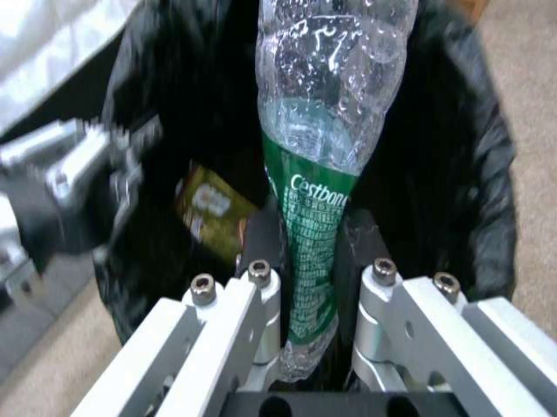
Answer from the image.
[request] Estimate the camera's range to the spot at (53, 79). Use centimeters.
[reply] about 41 centimeters
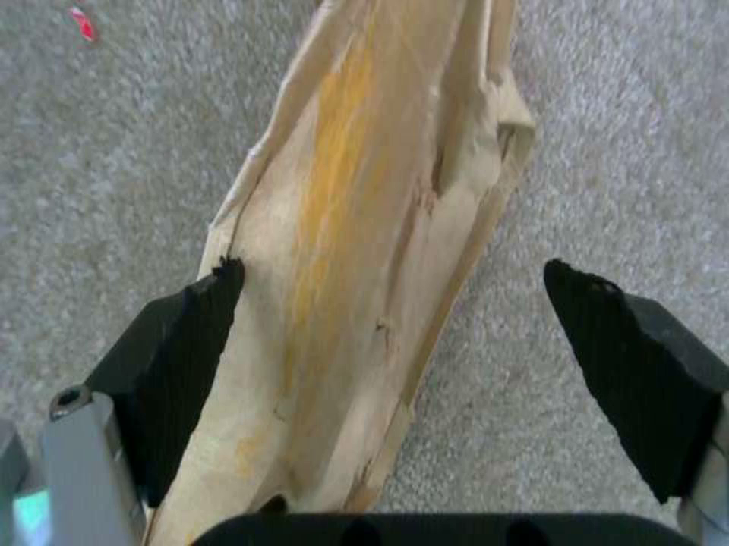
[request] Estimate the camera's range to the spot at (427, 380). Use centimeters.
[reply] about 15 centimeters
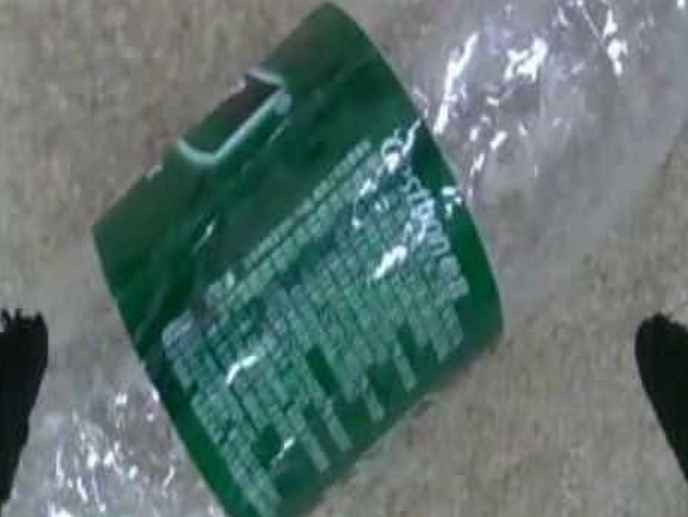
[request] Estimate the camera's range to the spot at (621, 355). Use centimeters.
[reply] about 18 centimeters
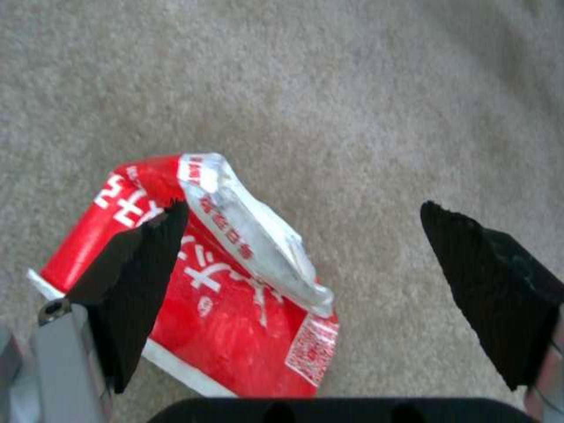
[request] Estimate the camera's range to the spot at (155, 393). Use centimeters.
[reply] about 15 centimeters
